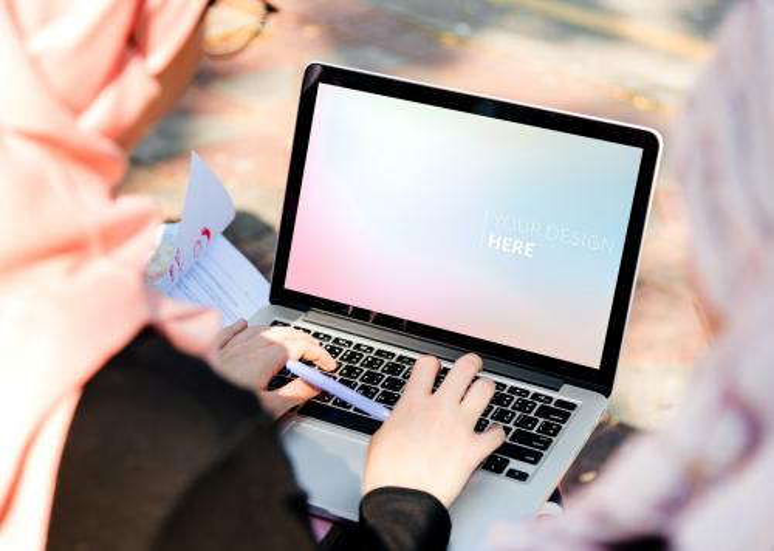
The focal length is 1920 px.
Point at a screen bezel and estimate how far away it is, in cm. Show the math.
Position in the image: (499, 113)
Edges: (294, 147), (635, 274)
Span in the image = sqrt((635 - 294)**2 + (274 - 147)**2) = 364 px
Real span ~ 31.3 cm
Depth = focal length * real span / span in the image = 1920 * 31.3 / 364 = 165.1 cm
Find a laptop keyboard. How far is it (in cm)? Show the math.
Position in the image: (390, 379)
Edges: (273, 324), (558, 435)
Span in the image = sqrt((558 - 273)**2 + (435 - 324)**2) = 306 px
Real span ~ 25.6 cm
Depth = focal length * real span / span in the image = 1920 * 25.6 / 306 = 160.6 cm
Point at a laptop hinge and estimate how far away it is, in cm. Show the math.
Position in the image: (429, 347)
Edges: (308, 313), (562, 381)
Span in the image = sqrt((562 - 308)**2 + (381 - 313)**2) = 263 px
Real span ~ 23.1 cm
Depth = focal length * real span / span in the image = 1920 * 23.1 / 263 = 168.6 cm
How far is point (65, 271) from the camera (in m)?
1.202
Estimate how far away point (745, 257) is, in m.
0.969
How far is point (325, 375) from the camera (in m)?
1.615
